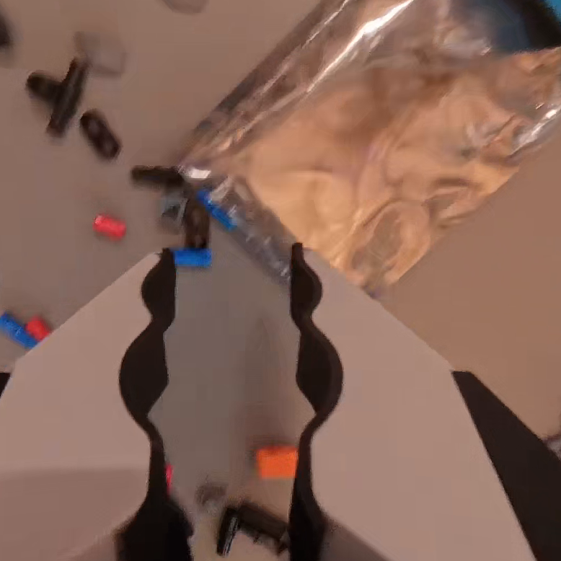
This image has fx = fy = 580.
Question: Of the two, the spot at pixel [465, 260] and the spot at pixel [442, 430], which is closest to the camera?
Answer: the spot at pixel [442, 430]

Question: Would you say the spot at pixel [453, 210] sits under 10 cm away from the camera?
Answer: nope

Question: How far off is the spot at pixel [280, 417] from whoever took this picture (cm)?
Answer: 19.8 cm

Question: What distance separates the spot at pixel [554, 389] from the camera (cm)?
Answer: 20.3 cm

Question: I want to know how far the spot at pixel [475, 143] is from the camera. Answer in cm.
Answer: 19.0 cm

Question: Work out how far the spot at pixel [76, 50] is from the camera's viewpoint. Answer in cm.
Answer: 18.1 cm

